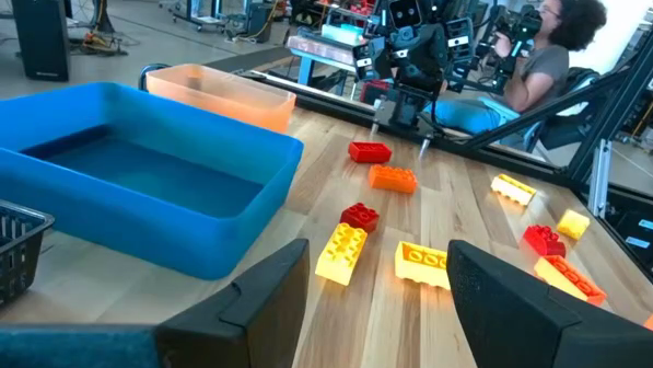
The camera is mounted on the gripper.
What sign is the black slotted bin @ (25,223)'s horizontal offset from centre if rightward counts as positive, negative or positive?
negative
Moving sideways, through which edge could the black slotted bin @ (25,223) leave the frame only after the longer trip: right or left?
right
